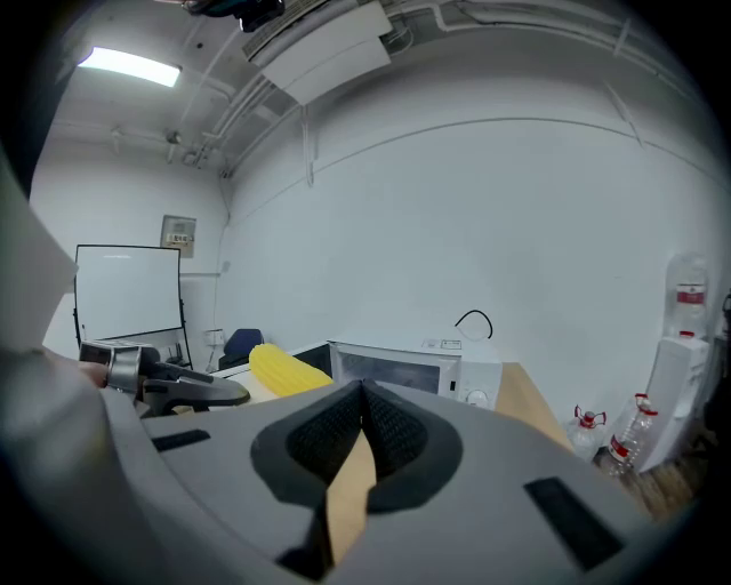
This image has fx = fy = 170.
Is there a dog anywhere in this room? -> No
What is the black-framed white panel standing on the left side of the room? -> A whiteboard
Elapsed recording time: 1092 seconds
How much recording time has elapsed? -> 1092 seconds
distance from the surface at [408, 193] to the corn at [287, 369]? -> ~39.1 in
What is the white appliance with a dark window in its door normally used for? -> Heating food
